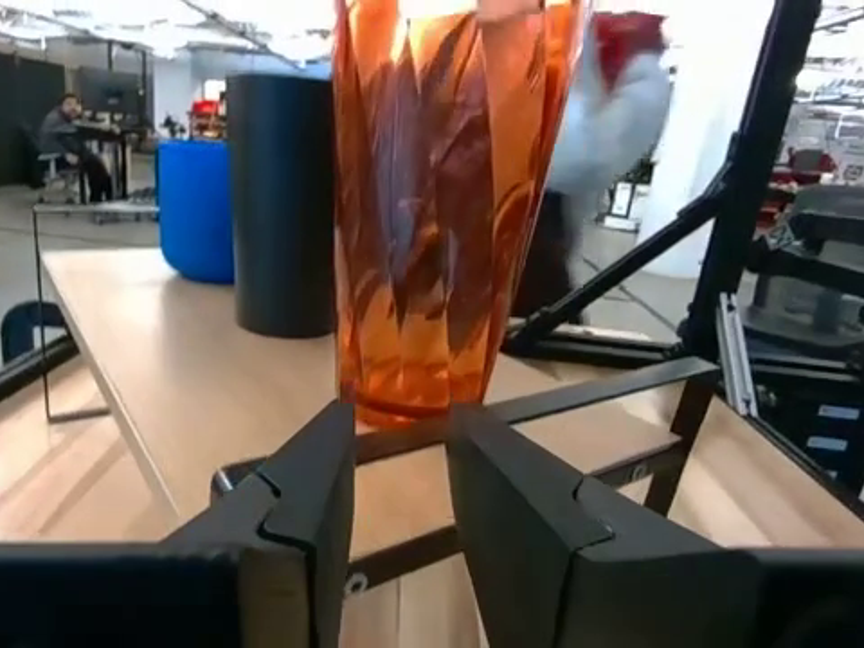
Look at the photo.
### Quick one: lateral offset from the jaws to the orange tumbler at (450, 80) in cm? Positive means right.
+1.8

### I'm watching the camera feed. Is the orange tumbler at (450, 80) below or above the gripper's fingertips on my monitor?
above

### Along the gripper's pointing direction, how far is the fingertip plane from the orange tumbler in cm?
9.3

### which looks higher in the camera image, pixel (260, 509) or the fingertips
the fingertips

